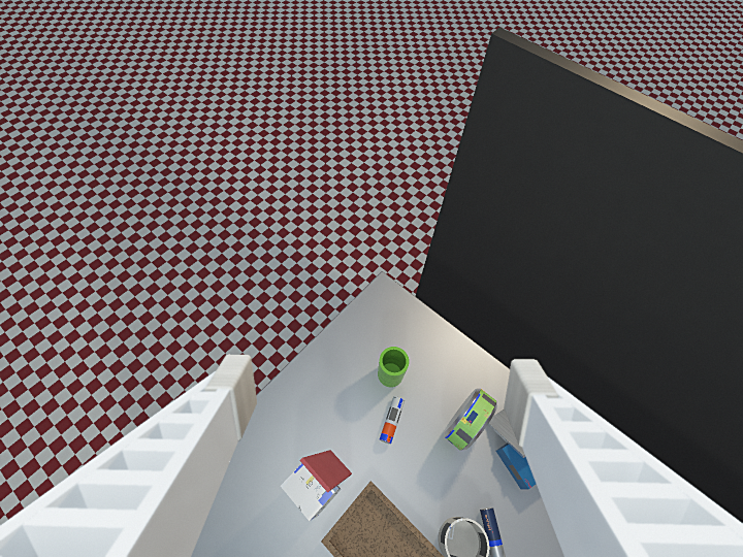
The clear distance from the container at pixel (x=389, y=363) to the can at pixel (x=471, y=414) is 0.091 m.
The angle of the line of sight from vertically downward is 29 degrees.
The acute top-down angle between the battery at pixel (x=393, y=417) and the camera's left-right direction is 70 degrees.
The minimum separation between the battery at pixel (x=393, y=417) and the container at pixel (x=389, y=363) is 0.016 m.
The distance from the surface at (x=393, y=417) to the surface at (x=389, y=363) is 0.084 m.
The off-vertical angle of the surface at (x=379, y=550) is 90 degrees.
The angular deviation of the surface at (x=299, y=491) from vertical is 90 degrees.
